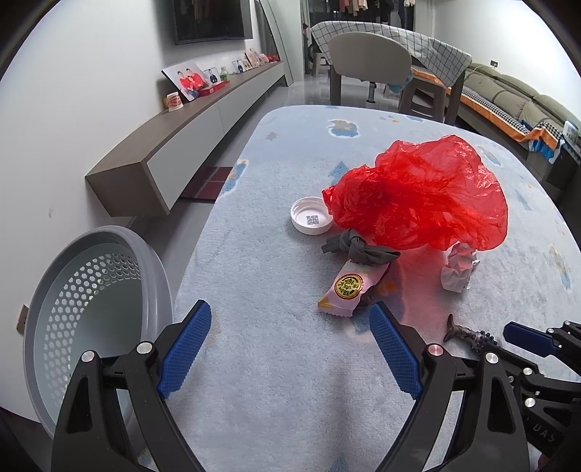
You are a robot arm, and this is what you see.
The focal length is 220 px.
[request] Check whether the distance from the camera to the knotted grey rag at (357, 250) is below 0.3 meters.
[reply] Yep
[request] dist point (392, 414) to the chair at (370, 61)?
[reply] The distance from point (392, 414) to the chair at (370, 61) is 1.039 meters.
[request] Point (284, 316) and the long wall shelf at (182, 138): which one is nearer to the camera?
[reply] Of point (284, 316) and the long wall shelf at (182, 138), the shallower in depth is point (284, 316).
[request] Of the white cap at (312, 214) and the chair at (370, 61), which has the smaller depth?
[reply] Of the white cap at (312, 214) and the chair at (370, 61), nearest the camera position is the white cap.
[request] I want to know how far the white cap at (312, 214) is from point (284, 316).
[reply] The white cap at (312, 214) and point (284, 316) are 0.101 meters apart.
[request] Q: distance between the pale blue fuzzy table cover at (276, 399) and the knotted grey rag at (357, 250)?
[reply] The segment joining the pale blue fuzzy table cover at (276, 399) and the knotted grey rag at (357, 250) has a length of 0.108 meters.
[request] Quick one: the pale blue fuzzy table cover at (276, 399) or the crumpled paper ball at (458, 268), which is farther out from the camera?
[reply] Seen from the camera, of the crumpled paper ball at (458, 268) and the pale blue fuzzy table cover at (276, 399) the further one is the crumpled paper ball.
